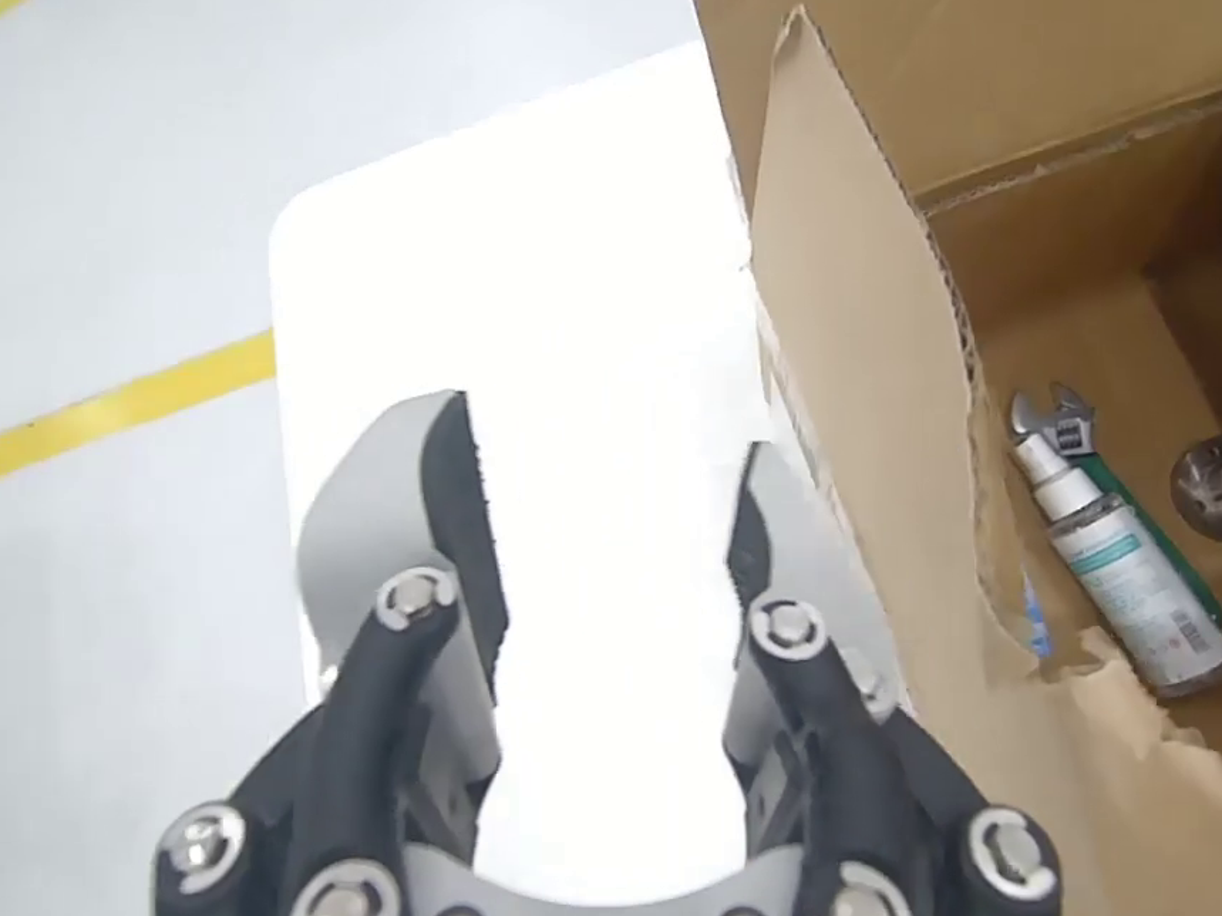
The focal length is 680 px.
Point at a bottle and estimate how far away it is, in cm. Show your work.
Location: (1154, 613)
Opposite edges: (1024, 438), (1204, 685)
Apparent span = sqrt((1204 - 1024)^2 + (685 - 438)^2) = 306 px
Physical span ≈ 14.3 cm
Depth = focal length * physical span / apparent span = 680 * 14.3 / 306 = 31.8 cm
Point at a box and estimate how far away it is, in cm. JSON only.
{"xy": [1104, 71], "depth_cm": 23.5}
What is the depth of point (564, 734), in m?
0.40
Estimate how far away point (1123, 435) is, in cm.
36.3
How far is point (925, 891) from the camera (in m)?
0.07
